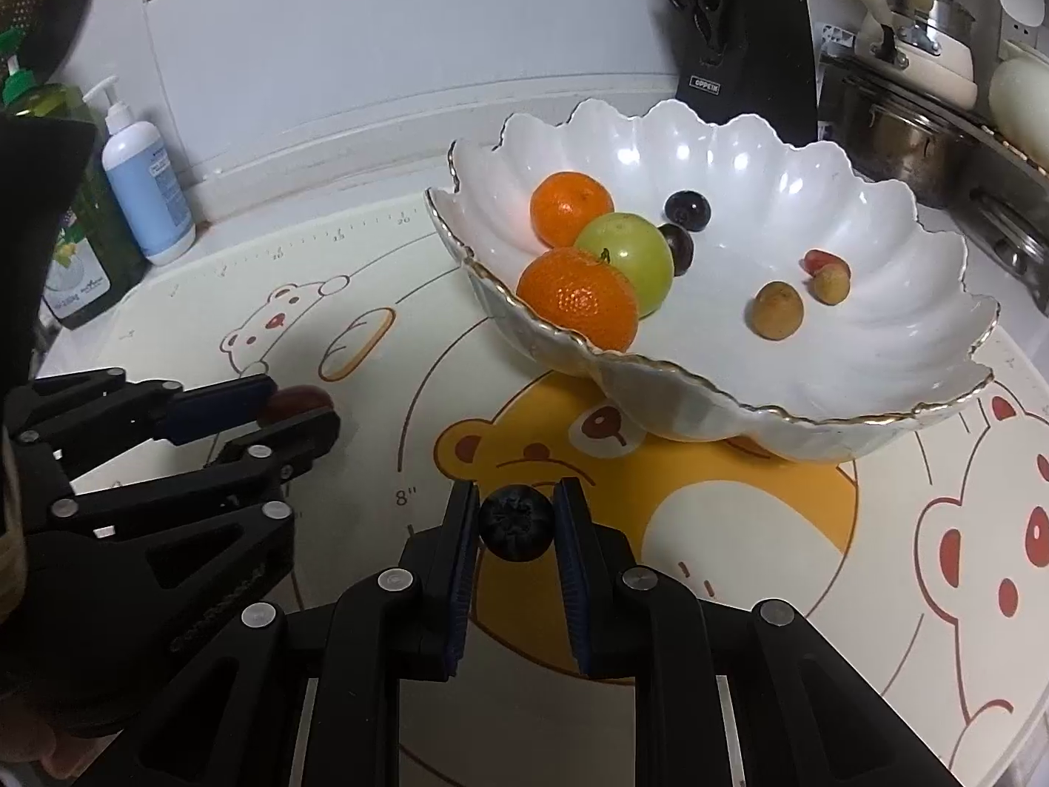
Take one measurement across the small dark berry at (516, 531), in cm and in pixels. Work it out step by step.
Actual span ~ 2.1 cm
Opposite edges: (516, 484), (516, 563)
Span in the image = 563 - 484 = 79 px
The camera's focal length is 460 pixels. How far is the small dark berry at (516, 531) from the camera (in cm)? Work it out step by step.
Depth = focal length * actual span / span in the image = 460 * 2.1 / 79 = 12.2 cm
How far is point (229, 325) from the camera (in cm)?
24.9
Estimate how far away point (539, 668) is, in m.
0.121
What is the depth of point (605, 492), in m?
0.162
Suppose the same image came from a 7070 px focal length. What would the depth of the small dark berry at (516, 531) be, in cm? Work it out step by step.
Depth = focal length * actual span / span in the image = 7070 * 2.1 / 79 = 187.9 cm
